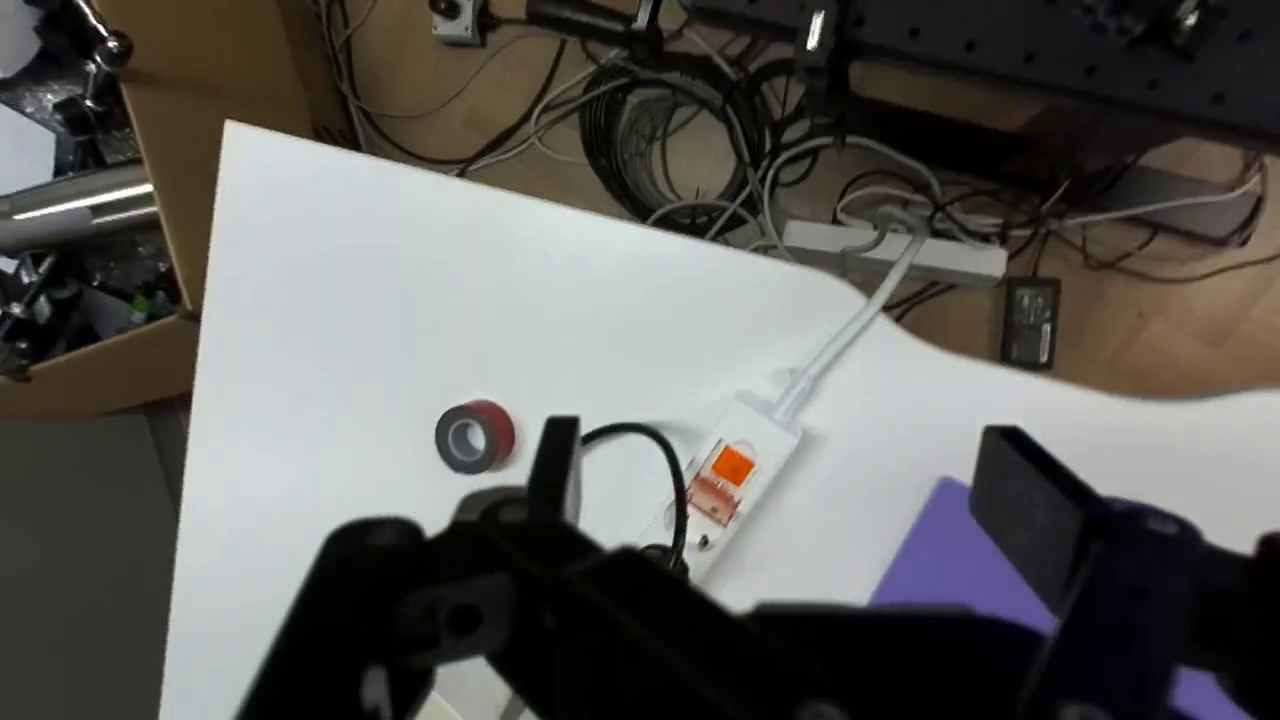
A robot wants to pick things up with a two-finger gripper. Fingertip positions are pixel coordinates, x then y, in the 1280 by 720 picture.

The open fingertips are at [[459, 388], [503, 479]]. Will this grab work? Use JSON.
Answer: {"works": true}

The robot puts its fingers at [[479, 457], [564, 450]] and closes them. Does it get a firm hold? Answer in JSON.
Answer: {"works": false, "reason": "finger_hits_object"}

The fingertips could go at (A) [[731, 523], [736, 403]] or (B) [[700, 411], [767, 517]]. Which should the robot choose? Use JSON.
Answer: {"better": "B", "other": "too_narrow"}

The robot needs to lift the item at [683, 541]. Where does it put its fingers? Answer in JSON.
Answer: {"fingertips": [[700, 409], [764, 520]]}

